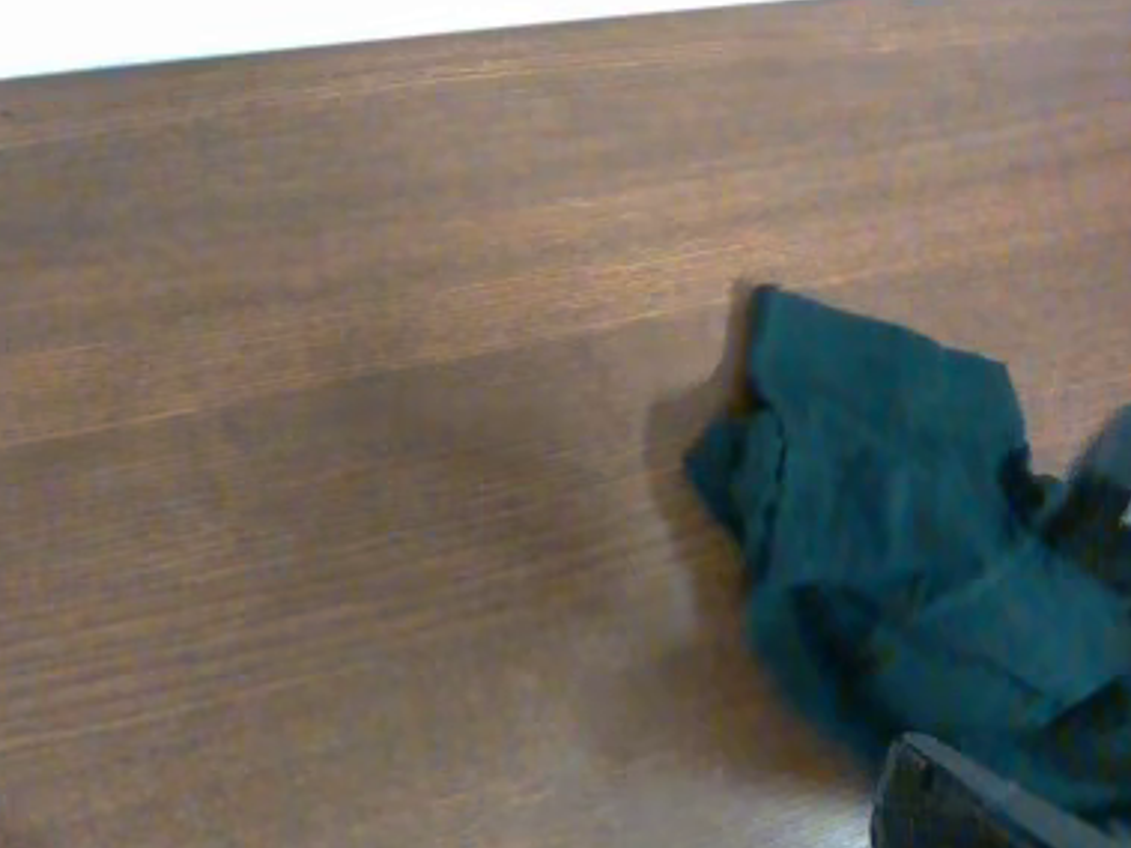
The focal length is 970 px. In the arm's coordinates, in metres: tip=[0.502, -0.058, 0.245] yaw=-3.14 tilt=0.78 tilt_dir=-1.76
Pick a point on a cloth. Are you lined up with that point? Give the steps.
Cloth: pixel (977, 616)
Where the gripper would land if lowered vertically: (297, 762)
Error right in the image: about 0.274 m
Error up in the image: about 0.060 m
Image right, in the arm's axes = (cos(yaw), sin(yaw)) = (cos(-3.14), sin(-3.14)) = (-1.000, -0.002)
Image up, in the arm's axes = (-sin(yaw), cos(yaw)) = (0.002, -1.000)
Move = error right * image right + error up * image up = 0.274 * (-1.000, -0.002) + 0.060 * (0.002, -1.000) = (-0.274, -0.061) m
Target = tip + move = (0.502, -0.058) + (-0.274, -0.061) = (0.228, -0.119) m
Distance to move = sqrt((-0.274)^2 + (-0.061)^2) = 0.281 m
Lined up (within 0.02 m)? 0.281 >= 0.02, so no
